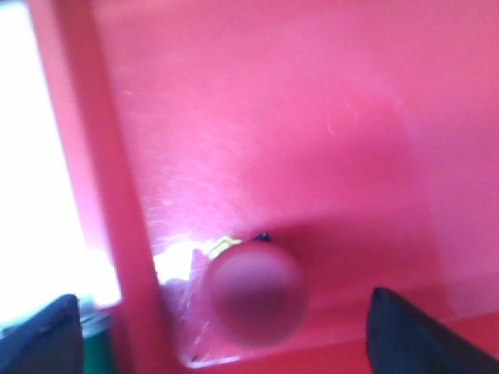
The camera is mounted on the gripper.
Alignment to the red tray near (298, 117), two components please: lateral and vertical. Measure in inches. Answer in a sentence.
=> Slide 1.4 inches right and 1.3 inches up.
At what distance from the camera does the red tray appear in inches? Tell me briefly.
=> About 9.0 inches from the camera.
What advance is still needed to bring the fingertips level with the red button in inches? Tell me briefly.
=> About 1.4 inches.
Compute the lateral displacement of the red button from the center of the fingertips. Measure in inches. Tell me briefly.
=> Just about 0.3 inches right.
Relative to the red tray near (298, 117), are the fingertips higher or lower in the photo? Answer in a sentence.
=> The fingertips are lower in the photo.
